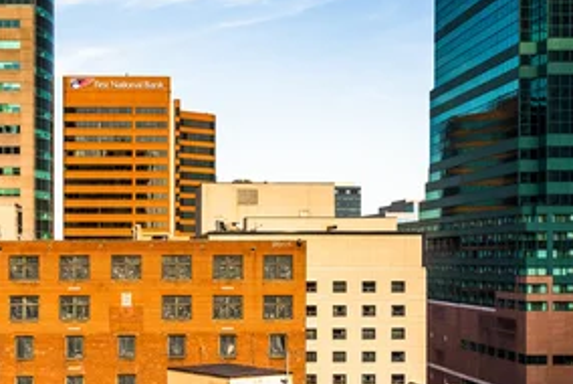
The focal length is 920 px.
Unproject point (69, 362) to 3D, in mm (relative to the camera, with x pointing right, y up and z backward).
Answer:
(-15870, -12532, -66388)

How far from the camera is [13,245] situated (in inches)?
2607

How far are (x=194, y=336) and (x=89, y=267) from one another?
9423 millimetres

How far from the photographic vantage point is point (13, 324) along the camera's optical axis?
216 ft

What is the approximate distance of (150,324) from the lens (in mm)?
68440

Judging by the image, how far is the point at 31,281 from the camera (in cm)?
6634

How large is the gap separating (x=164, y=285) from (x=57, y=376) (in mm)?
10288

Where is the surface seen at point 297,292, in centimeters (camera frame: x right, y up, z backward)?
(77, -767, -7170)

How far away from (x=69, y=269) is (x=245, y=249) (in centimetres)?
1348

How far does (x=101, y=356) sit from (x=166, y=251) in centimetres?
911

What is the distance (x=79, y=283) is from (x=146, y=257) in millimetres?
5358

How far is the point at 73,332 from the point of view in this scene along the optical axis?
66.7 meters

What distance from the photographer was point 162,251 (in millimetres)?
69086

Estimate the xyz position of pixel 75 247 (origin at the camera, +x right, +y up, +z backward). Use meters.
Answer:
(-15.71, -4.17, -67.49)

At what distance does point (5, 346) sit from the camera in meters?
65.3

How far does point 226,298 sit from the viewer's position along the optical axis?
230 feet

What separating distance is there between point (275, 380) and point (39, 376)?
3369 centimetres

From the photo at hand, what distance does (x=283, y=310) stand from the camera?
7141 centimetres
